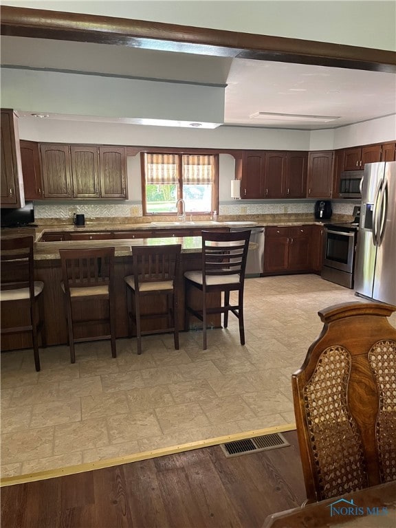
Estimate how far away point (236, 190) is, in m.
6.75
